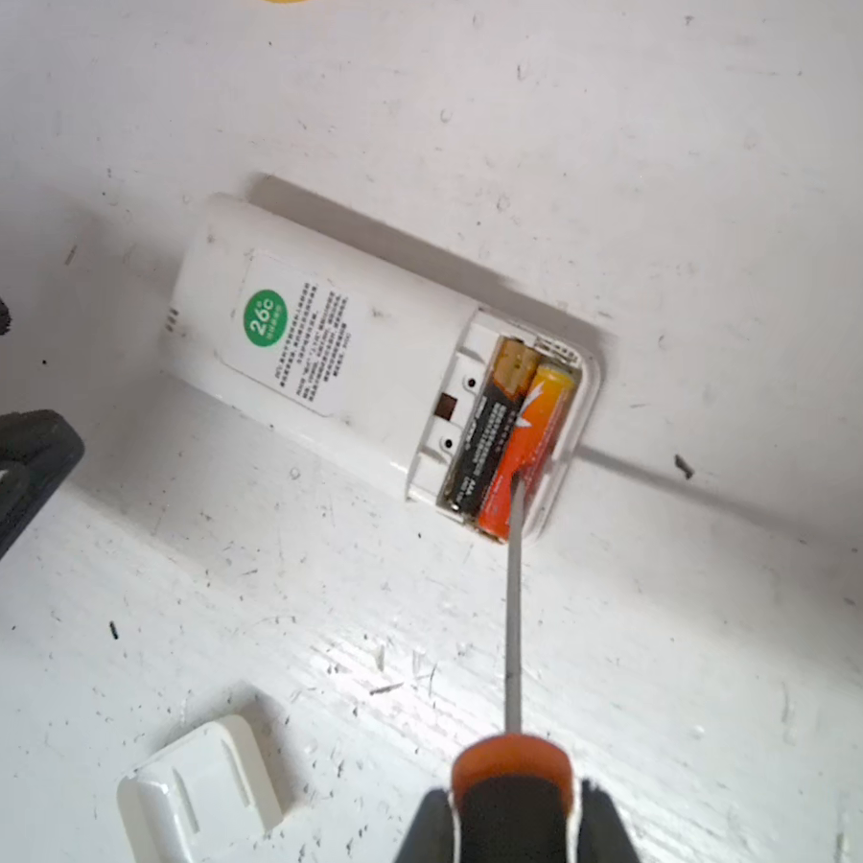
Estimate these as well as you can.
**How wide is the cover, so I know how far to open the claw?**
36 mm.

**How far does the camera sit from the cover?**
208 mm.

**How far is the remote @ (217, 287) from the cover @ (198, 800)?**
153 mm.

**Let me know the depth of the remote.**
189 mm.

